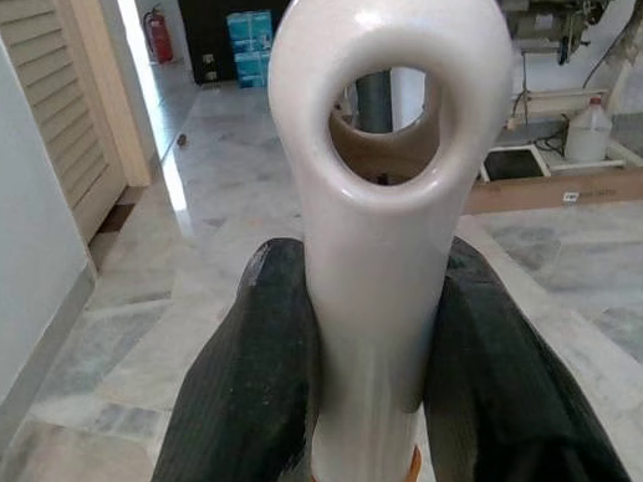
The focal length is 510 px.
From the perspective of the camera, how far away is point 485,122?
65mm

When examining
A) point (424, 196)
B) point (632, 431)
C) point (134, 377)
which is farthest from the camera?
point (134, 377)

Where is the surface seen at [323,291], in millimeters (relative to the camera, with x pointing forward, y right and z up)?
(72, 0, -7)

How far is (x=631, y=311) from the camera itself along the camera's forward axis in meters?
1.19

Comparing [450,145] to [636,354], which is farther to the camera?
[636,354]

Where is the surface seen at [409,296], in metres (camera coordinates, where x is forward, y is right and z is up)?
(0.069, 0.012, -0.008)

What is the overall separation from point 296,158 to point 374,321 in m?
0.03

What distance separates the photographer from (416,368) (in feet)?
0.26

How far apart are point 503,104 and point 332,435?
6.1 centimetres

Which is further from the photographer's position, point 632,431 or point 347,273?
point 632,431

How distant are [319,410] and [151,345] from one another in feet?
4.01

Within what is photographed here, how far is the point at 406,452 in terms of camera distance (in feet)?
0.31

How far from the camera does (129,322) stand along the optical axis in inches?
50.77

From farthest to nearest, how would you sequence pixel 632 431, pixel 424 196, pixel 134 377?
pixel 134 377 > pixel 632 431 > pixel 424 196

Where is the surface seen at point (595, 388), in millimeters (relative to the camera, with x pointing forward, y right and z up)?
(1008, 549, -296)

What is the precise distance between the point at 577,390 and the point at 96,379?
1.23 metres

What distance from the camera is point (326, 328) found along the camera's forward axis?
0.08 meters

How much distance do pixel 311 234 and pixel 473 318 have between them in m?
0.03

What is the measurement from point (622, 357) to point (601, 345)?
46mm

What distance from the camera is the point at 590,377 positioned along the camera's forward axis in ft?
3.39

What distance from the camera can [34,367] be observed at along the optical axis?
1.12 m

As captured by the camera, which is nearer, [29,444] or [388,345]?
[388,345]

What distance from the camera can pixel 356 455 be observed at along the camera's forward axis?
91 mm
